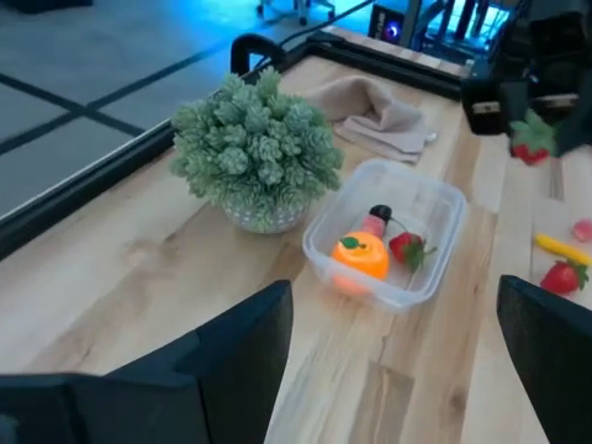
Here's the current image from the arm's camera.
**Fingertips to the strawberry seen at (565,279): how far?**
36.2 centimetres

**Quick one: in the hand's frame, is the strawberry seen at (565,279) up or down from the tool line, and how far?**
down 13.5 centimetres

